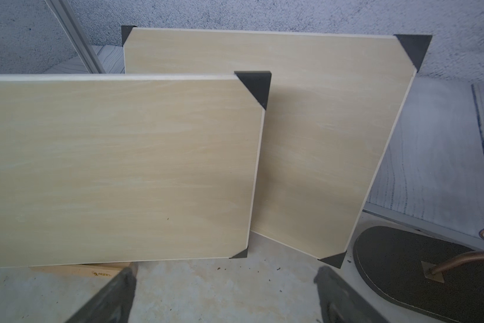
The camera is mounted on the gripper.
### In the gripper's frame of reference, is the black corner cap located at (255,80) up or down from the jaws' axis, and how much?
68 millimetres up.

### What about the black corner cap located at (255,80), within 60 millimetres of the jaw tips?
Nope.

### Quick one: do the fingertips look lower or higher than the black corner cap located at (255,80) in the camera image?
Lower.

